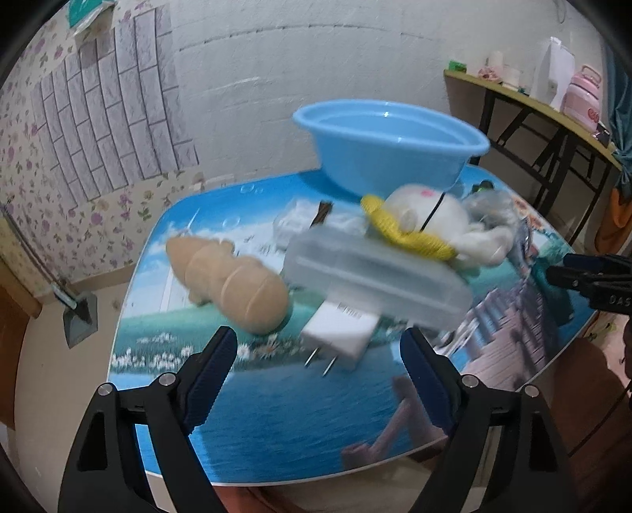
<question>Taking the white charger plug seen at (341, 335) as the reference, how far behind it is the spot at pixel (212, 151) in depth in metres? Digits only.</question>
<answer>0.522</answer>
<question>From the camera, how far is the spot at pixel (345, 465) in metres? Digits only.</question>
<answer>0.102</answer>
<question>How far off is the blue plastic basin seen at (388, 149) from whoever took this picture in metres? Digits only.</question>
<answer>0.195</answer>
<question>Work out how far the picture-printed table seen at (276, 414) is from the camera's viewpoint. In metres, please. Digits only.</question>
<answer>0.126</answer>
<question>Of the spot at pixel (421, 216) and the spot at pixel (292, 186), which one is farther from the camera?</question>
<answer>spot at pixel (292, 186)</answer>
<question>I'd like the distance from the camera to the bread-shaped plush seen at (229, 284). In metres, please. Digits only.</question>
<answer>0.142</answer>
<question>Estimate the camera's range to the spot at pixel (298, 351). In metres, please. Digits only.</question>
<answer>0.156</answer>
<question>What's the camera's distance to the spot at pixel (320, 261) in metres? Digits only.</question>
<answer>0.130</answer>
